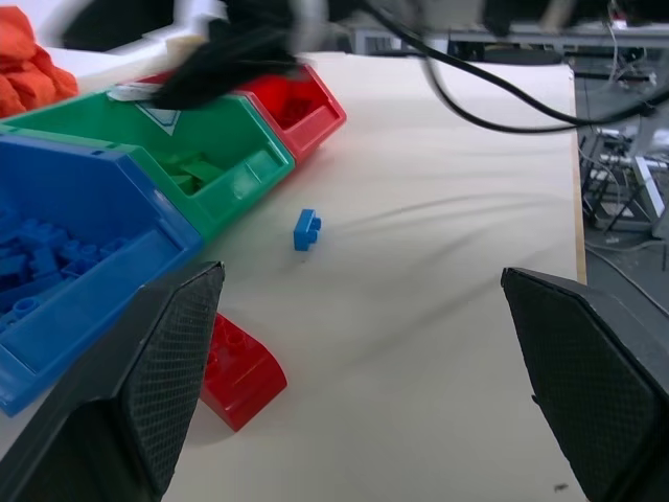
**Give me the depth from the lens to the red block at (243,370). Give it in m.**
Depth: 0.165 m.

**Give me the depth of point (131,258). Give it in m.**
Depth: 0.189 m.

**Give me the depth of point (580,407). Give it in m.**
Depth: 0.070 m.

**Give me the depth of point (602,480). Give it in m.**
Depth: 0.065 m.

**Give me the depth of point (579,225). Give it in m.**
Depth: 0.273 m.

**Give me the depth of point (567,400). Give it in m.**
Depth: 0.074 m.

